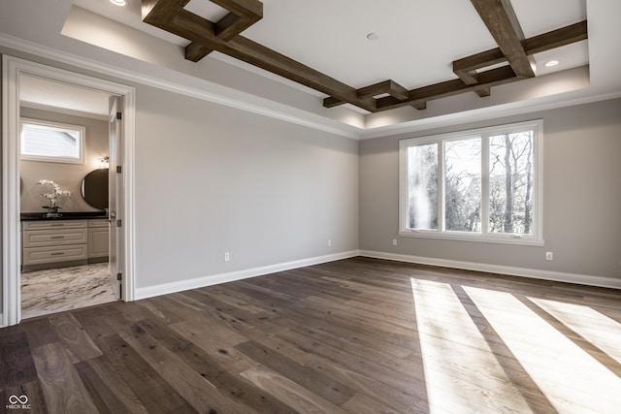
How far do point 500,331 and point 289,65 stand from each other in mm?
3522

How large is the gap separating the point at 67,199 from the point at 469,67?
6921mm

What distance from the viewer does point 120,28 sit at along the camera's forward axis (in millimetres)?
3002

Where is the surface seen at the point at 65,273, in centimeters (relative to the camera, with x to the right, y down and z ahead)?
(-384, 105, 487)

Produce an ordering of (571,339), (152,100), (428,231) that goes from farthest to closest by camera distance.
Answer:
(428,231), (152,100), (571,339)

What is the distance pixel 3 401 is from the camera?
5.51 feet

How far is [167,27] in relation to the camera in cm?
276

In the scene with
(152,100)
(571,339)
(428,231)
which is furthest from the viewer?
(428,231)

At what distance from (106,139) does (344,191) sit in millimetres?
4902

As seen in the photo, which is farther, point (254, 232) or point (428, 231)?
point (428, 231)

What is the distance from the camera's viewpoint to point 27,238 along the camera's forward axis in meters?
4.94

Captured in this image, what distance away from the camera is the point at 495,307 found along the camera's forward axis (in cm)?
325

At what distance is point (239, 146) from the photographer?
14.7 ft

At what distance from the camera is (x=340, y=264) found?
18.4 feet

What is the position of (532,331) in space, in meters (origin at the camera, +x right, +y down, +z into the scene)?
(1.88, 1.06, 2.64)

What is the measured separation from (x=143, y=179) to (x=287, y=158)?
90.7 inches

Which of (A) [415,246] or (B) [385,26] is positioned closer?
(B) [385,26]

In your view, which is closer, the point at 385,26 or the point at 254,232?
the point at 385,26

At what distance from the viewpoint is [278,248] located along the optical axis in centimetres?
504

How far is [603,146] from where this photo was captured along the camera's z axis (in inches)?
162

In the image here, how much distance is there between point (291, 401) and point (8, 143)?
3206 millimetres

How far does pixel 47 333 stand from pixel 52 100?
4.40 m

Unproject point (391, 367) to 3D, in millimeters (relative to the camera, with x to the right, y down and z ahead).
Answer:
(534, 1062, 2047)
